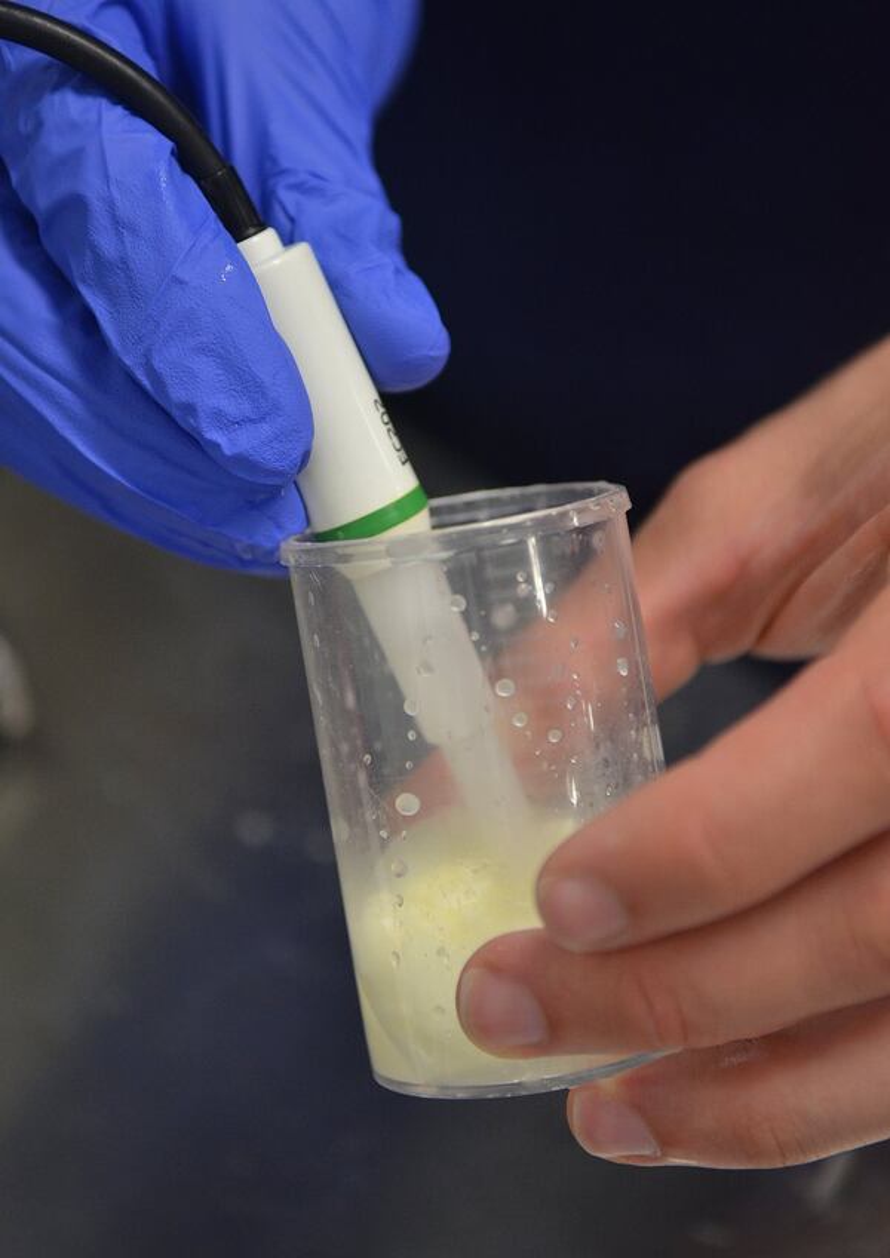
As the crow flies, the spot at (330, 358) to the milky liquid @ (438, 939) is 9 cm.
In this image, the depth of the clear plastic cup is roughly 27 cm.
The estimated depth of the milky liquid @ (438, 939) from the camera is 27 cm.
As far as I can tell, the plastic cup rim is 26 cm from the camera.
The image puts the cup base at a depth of 27 cm.
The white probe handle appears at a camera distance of 30 cm.
